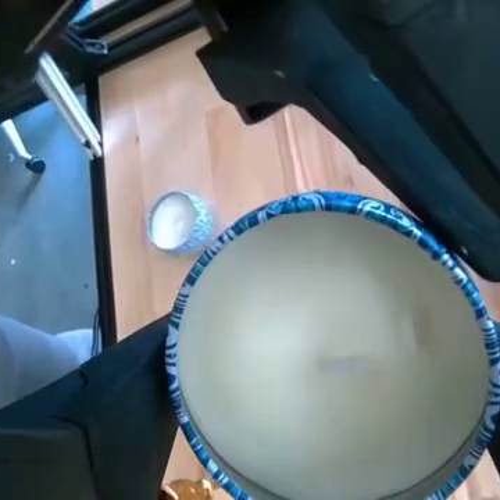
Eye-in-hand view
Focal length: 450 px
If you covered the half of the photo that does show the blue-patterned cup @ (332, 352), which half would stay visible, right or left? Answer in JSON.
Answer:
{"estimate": "left"}
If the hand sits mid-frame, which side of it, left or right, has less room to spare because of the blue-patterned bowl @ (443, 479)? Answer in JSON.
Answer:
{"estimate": "right"}
